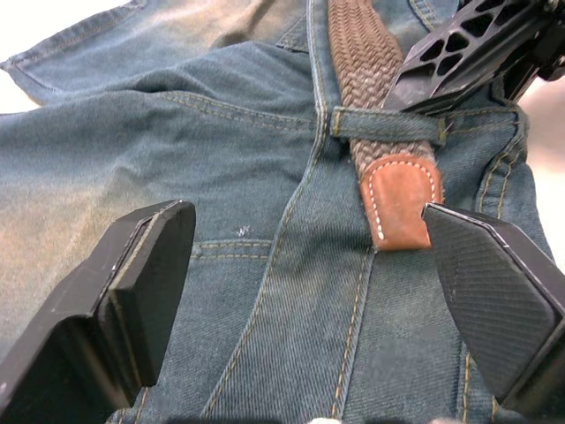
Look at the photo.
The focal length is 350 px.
Out of the spot at (518, 230) and the spot at (70, 150), which is closer in? Answer in a sentence.
=> The spot at (518, 230) is nearer the lens.
What's the z-distance of the spot at (319, 265) from the camera? Tell me briefly.
=> 0.153 metres, roughly.
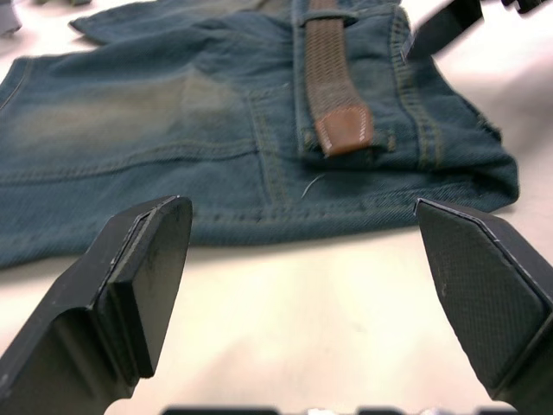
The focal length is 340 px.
Out of the spot at (479, 17) and the spot at (98, 263), which is closer in? Answer in a sentence.
=> The spot at (98, 263) is nearer the lens.
What's the z-distance of the spot at (378, 174) from the camera? Tell me briefly.
=> 0.194 metres, roughly.
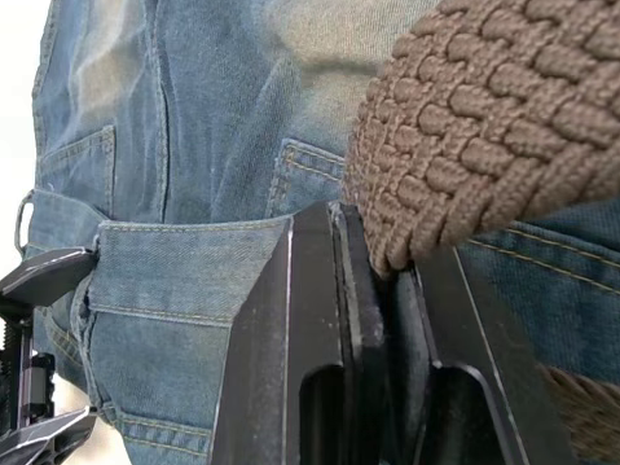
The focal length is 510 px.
Out of the spot at (62, 422) and the spot at (401, 424), which is closer in? Answer in a sentence.
=> The spot at (401, 424) is nearer the lens.
What's the z-distance of the spot at (109, 0) from the camera? Tell me briefly.
=> 0.361 metres, roughly.
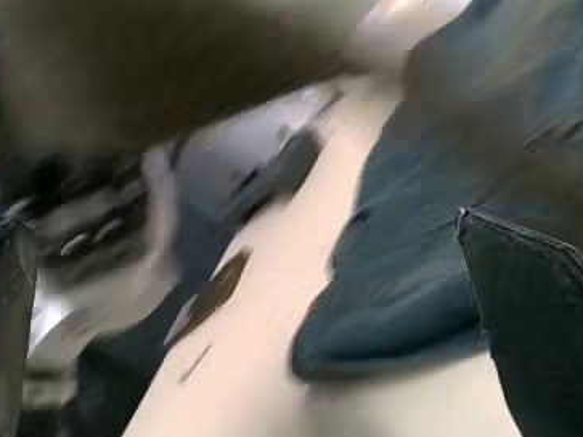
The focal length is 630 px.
Out of the spot at (220, 317) and the spot at (517, 245), which is closer in? Answer in a sentence.
=> The spot at (517, 245) is nearer the lens.
What's the z-distance of the spot at (362, 331) from the camera? Tell me briefly.
=> 0.337 metres, roughly.
